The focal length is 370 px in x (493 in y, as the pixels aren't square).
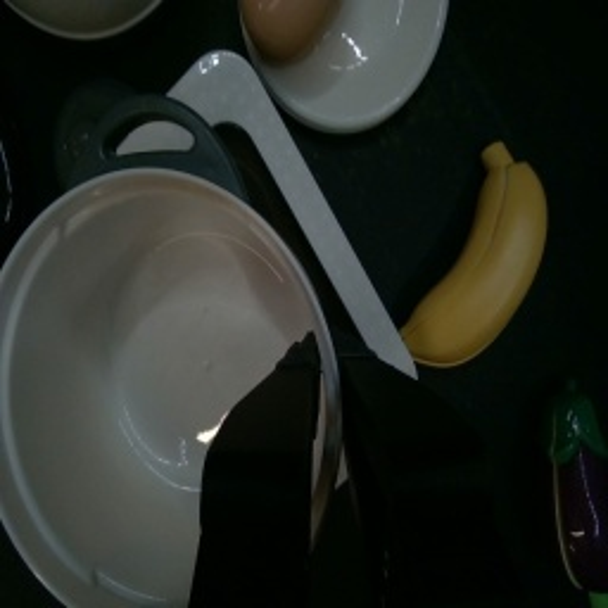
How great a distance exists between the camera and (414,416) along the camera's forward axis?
0.082 metres

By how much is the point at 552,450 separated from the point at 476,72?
159mm

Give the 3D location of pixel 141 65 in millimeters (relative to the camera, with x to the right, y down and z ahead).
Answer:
(-91, -101, 208)

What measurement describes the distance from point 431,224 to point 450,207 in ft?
0.041

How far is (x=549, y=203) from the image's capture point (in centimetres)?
20.7

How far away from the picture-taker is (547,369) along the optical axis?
213 mm

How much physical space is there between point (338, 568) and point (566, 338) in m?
0.167

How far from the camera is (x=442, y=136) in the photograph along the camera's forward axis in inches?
8.13

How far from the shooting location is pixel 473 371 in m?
0.214

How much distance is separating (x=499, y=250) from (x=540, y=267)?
4.7cm

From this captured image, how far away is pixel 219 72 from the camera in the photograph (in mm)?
161

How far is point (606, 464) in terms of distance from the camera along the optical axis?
19.5 cm

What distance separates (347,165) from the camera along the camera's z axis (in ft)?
0.686

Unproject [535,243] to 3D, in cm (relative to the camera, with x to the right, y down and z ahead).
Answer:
(11.4, -2.3, 18.1)

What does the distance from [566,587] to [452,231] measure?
0.174m

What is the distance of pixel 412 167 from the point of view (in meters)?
0.208

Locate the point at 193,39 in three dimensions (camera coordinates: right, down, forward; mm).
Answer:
(-61, -111, 206)

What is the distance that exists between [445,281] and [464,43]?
100 millimetres
